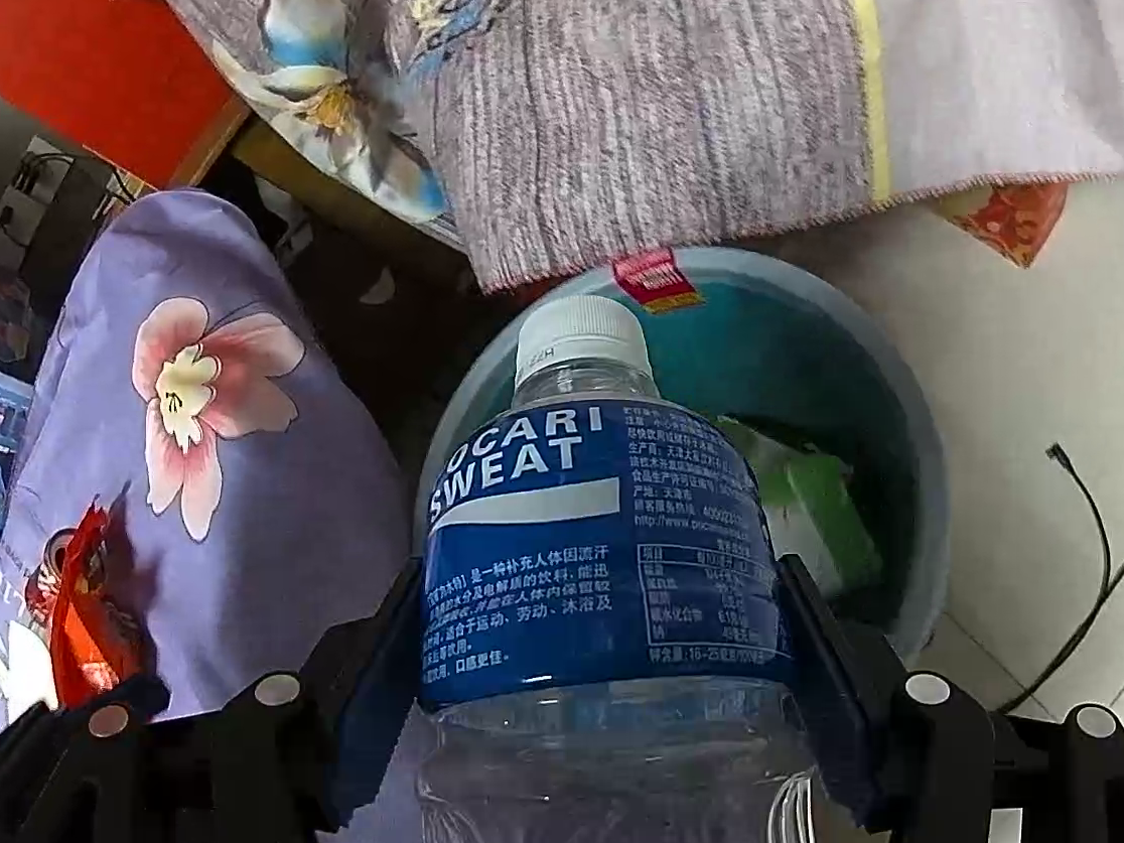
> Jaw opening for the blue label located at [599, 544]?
Approx. 5.6 cm.
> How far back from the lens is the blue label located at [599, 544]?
Approx. 8.4 cm.
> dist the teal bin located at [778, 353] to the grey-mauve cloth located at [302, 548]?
Approx. 23.0 cm.
